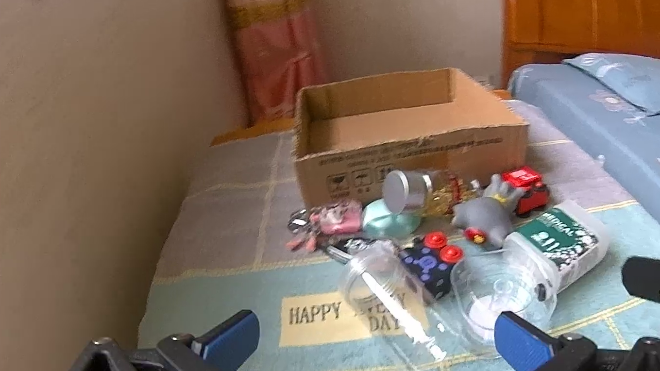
If the arm must stay on the far side of the silver lid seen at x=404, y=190 from the red toy seen at x=526, y=177, which side of the silver lid should it be on, left or right? Answer: Left.
When passing the silver lid over to the red toy seen at x=526, y=177, does the object travel rightward in the photo? Answer: Yes.
Suppose the grey animal toy seen at x=485, y=216 gets nudged to the left in the picture; would it end up more centred? Answer: Yes.
